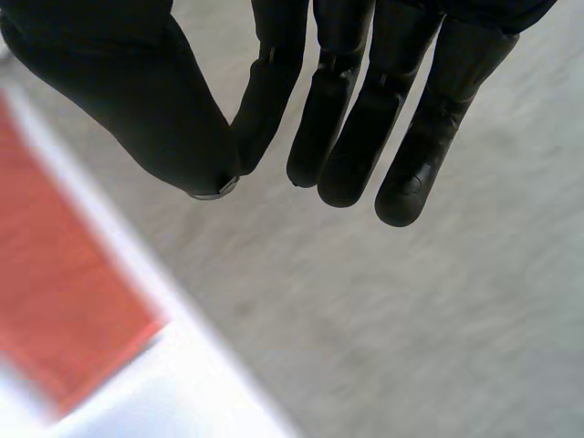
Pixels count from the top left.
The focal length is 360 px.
Question: Is the point at column 535, row 213 nearer than 40cm to the camera or not?
a. No
b. Yes
Answer: a

Question: Is the point at column 495, row 392 nearer than 21cm to the camera or not?
a. No
b. Yes
Answer: a

Question: Is the point at column 491, row 286 nearer than 26cm to the camera or not?
a. No
b. Yes
Answer: a

Question: Is the point at column 46, row 135 nearer than 100cm to the camera or not?
a. No
b. Yes
Answer: b

Question: Is the point at column 558, row 355 nearer than 100cm to the camera or not?
a. Yes
b. No
Answer: a

Question: Is the point at column 75, row 236 nearer than 100cm to the camera or not?
a. Yes
b. No
Answer: a

